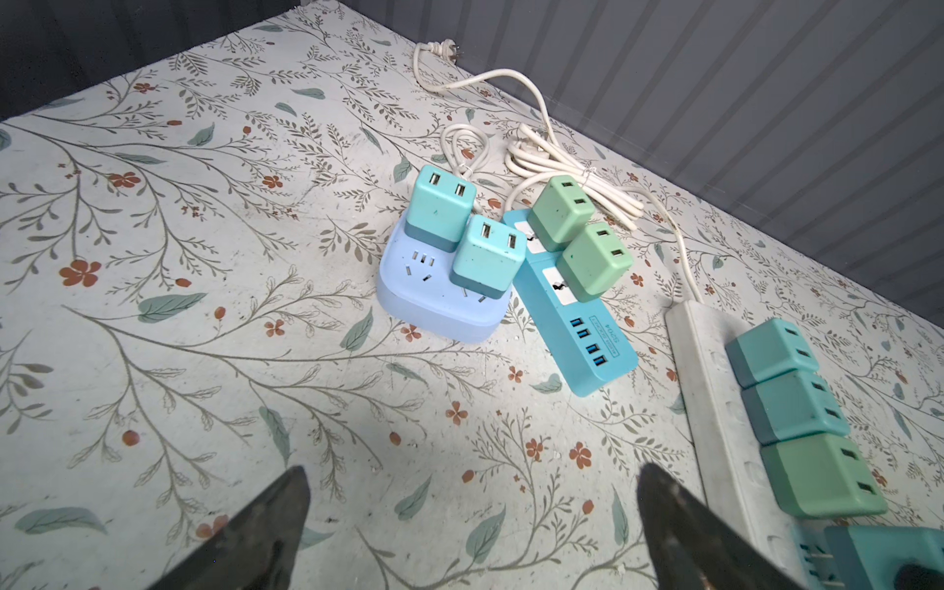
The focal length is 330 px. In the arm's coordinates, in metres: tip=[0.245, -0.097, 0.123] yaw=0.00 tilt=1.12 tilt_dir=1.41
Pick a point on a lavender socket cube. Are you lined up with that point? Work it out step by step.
Lavender socket cube: pixel (434, 301)
Where the gripper would land, going straight down: (403, 520)
Offset right in the picture: about 0.003 m
Offset up in the picture: about 0.116 m
Picture right, in the arm's axes = (cos(yaw), sin(yaw)) = (cos(0.00), sin(0.00)) = (1.000, 0.000)
Picture up, in the arm's axes = (-sin(yaw), cos(yaw)) = (0.000, 1.000)
Move = offset right * picture right + offset up * picture up = 0.003 * (1.000, 0.000) + 0.116 * (0.000, 1.000) = (0.003, 0.116) m
Goal = tip + move = (0.245, -0.097) + (0.003, 0.116) = (0.248, 0.019) m
Length of the move = sqrt(0.003^2 + 0.116^2) = 0.116 m
Lined up (within 0.02 m)? 0.116 >= 0.02, so no
